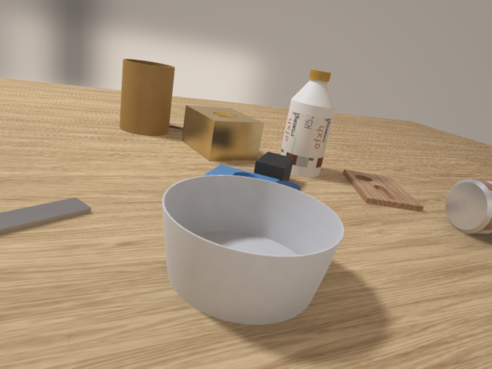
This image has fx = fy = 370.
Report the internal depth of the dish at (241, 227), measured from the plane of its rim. 0.05 m
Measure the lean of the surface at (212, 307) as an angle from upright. 10°
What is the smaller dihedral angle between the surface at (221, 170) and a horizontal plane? 0°
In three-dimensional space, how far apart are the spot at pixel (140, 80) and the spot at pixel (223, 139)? 0.17 m
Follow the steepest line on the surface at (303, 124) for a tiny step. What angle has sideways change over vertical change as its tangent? 0°
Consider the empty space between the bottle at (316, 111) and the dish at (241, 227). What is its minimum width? 0.22 m
